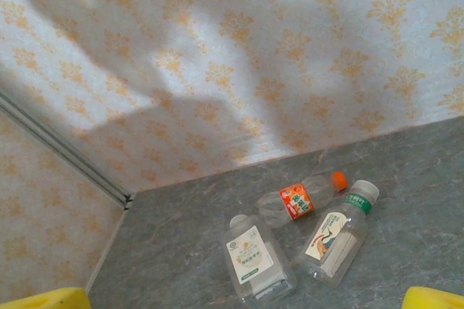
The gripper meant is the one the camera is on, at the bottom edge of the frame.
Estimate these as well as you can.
For alignment with the white-capped bottle located at (337, 238), the direction of travel is right.
Laterally, the orange-capped bottle located at (297, 201) lies away from the gripper tips by 87 millimetres to the right.
The fingertips would draw even with the orange-capped bottle located at (297, 201) after a forward move of 384 millimetres.
I need to move sideways to line up with the square bottle located at (257, 262), and the move is 20 millimetres to the right.
The square bottle located at (257, 262) lies at roughly 476 millimetres from the camera.
The along-axis distance from the fingertips to the white-capped bottle located at (337, 238) works out to 285 millimetres.
